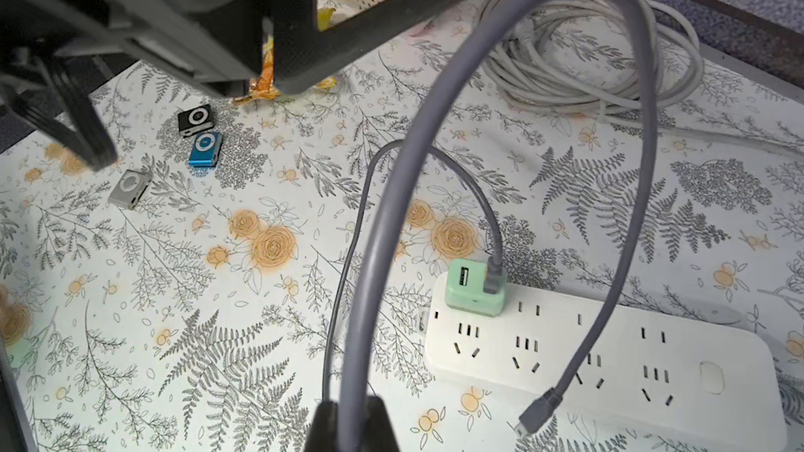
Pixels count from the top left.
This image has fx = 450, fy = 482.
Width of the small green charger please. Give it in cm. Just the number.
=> 4.0
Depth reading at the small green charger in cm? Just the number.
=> 32.6
